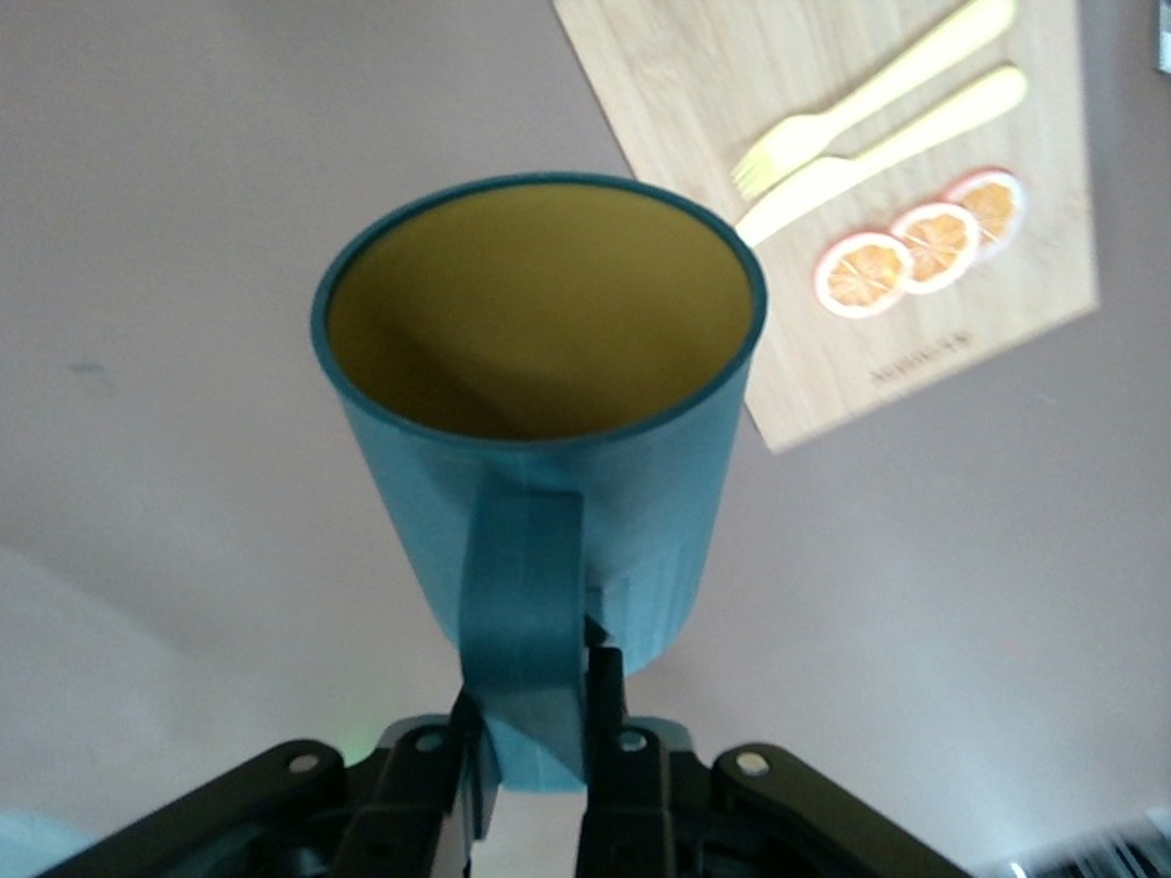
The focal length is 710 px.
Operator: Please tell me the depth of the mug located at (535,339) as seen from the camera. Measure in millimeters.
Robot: 172 millimetres
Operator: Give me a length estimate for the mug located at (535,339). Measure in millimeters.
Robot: 106 millimetres
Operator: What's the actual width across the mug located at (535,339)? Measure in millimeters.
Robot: 67 millimetres
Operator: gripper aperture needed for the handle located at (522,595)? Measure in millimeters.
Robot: 18 millimetres
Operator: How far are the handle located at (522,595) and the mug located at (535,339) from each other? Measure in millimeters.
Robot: 86 millimetres
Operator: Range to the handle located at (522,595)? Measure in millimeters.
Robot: 100 millimetres
